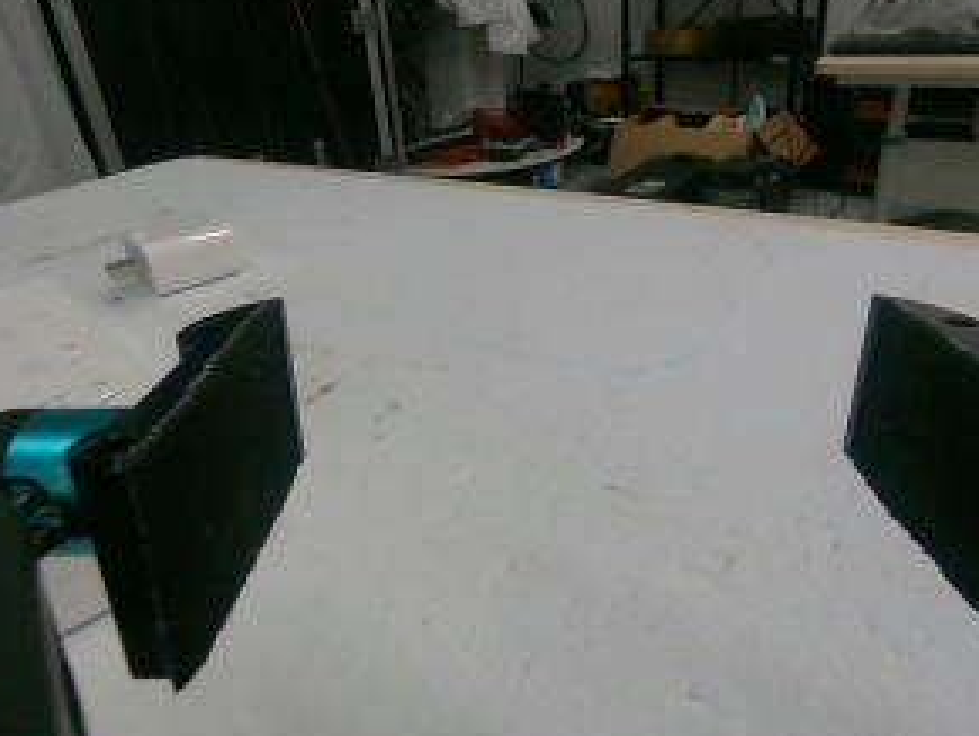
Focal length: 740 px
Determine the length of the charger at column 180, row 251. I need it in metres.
0.068 m

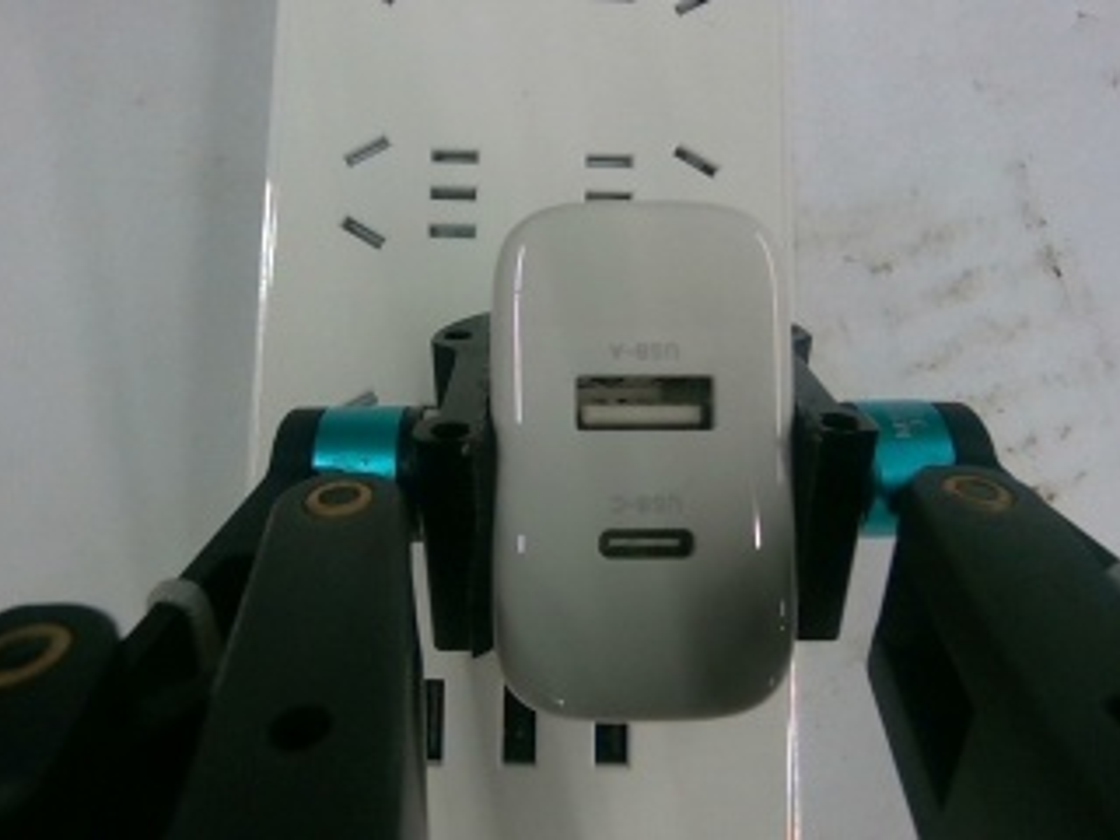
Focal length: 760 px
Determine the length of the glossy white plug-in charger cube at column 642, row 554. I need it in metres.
0.060 m

